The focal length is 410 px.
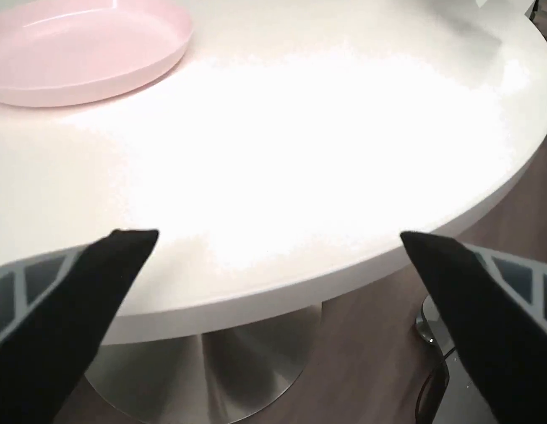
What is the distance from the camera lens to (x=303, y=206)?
8.06 inches

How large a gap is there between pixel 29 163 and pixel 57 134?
28 millimetres

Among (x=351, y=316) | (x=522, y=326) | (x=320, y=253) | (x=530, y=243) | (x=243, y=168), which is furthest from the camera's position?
(x=530, y=243)

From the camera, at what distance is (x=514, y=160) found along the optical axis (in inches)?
9.30

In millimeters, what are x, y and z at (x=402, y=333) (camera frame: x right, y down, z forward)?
(304, 291, 989)

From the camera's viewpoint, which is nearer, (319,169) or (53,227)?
(53,227)

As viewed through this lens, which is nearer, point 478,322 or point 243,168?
point 478,322

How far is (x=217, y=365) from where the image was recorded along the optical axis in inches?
35.63

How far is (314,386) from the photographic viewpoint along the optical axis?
900mm

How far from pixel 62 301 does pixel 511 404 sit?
8.9 centimetres

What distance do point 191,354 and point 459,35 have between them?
2.671 feet

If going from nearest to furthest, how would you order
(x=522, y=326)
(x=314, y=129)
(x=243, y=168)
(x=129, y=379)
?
(x=522, y=326) < (x=243, y=168) < (x=314, y=129) < (x=129, y=379)

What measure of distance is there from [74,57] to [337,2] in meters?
0.28

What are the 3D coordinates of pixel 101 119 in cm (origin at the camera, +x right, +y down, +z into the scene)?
(-10.8, -5.5, 24.6)

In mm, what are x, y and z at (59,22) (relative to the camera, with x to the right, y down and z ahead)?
(-199, -169, 340)

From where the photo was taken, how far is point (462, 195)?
215mm

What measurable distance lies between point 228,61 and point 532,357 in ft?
0.94

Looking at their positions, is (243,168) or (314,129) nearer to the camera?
(243,168)

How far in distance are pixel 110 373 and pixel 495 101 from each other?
0.89 meters

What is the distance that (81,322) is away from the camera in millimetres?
90

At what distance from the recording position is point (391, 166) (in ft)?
0.75

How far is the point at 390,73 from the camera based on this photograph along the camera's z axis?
1.008 feet

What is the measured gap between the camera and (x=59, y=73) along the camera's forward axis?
28.2 centimetres
